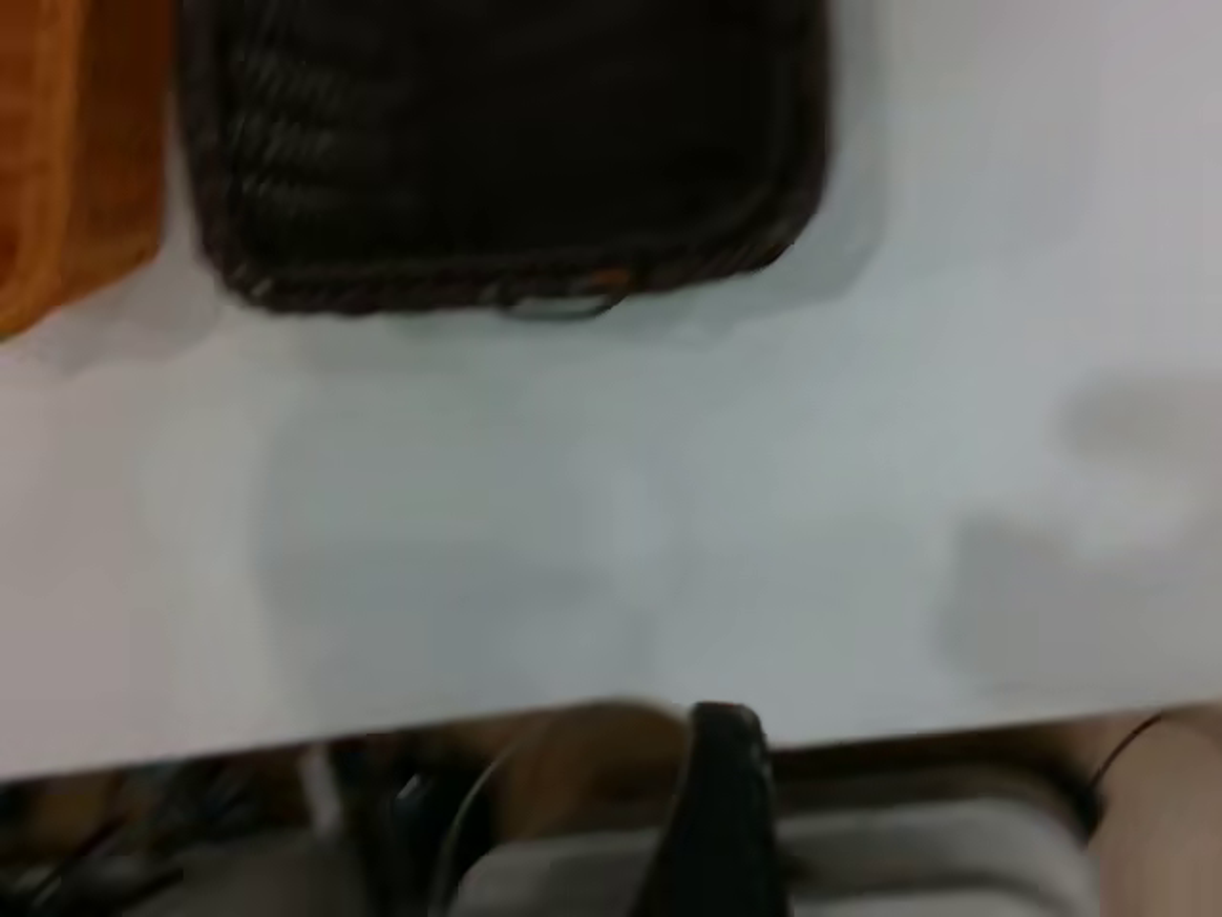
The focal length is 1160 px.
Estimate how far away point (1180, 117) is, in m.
0.364
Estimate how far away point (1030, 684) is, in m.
0.389
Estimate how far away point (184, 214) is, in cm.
49.0
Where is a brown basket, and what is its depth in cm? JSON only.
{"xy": [396, 153], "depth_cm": 43.7}
